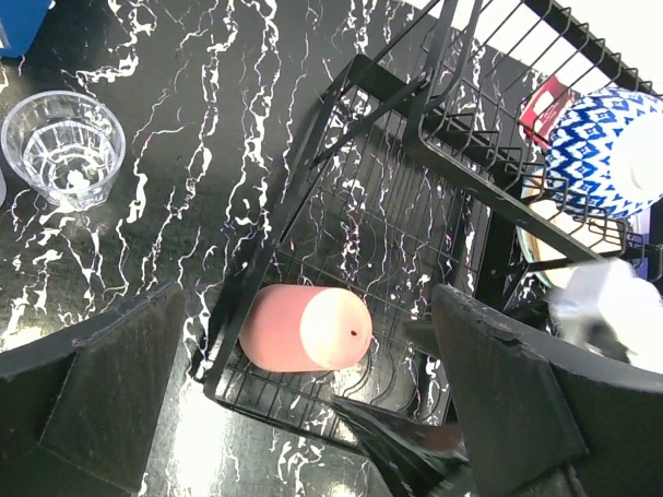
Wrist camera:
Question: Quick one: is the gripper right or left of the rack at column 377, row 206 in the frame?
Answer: left

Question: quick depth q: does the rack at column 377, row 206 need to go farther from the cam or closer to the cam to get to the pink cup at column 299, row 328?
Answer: closer

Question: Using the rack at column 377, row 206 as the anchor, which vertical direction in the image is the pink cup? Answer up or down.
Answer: down

